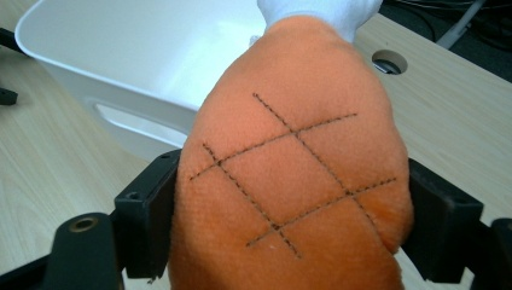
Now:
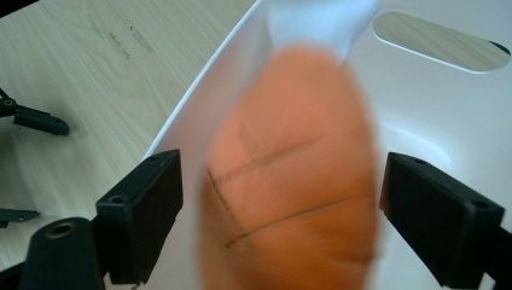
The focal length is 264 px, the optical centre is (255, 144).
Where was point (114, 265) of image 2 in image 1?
on the gripper
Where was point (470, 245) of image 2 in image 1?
on the gripper
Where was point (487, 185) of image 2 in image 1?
hidden
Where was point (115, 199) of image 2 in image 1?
on the gripper
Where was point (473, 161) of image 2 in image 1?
hidden
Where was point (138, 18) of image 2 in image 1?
out of view
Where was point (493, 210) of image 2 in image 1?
on the gripper
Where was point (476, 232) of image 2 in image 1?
on the gripper
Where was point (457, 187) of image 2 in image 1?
on the gripper
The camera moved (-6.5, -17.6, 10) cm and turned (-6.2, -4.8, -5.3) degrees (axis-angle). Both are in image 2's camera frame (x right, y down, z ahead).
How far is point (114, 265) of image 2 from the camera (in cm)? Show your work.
In image 1: it moves with the camera, so can't triangulate
Estimated depth ≈ 6.5 cm
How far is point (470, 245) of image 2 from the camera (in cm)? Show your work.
In image 1: it moves with the camera, so can't triangulate
Estimated depth ≈ 6.1 cm
